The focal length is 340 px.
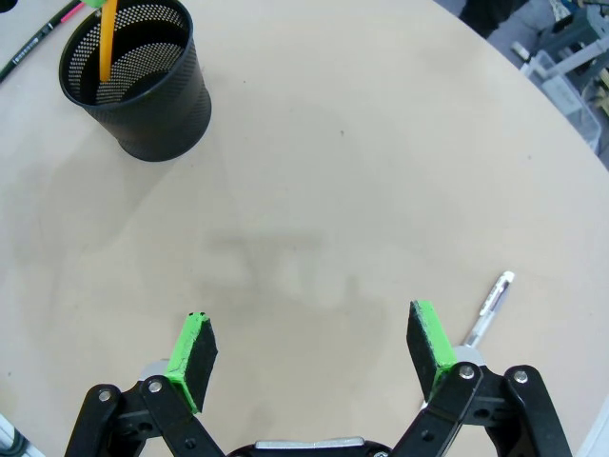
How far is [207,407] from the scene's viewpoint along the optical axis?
0.749 feet

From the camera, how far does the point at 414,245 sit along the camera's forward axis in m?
0.26

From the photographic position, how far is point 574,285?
0.932 ft

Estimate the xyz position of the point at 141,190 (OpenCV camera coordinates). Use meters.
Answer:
(-0.122, -0.033, 0.236)

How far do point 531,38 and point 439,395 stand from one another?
6.701 feet

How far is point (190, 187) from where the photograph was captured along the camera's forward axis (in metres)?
0.24

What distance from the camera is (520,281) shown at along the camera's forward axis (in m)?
0.27

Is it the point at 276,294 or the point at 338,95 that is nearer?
the point at 276,294

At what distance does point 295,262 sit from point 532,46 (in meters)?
1.91

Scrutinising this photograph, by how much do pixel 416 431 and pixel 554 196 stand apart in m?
0.33

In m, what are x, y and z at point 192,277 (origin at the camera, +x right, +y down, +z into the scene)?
(-0.080, 0.030, 0.236)

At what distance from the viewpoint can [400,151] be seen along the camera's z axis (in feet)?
0.88

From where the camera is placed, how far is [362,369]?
24.6 cm

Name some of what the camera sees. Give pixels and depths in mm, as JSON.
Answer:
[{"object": "pale grey-white pen", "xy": [488, 306], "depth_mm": 265}, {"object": "holder", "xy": [138, 80], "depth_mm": 234}]

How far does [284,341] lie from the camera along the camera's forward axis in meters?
0.24

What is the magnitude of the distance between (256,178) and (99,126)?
0.14 metres

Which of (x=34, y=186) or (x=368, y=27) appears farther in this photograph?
(x=368, y=27)

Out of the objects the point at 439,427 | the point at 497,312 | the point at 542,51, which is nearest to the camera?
the point at 439,427
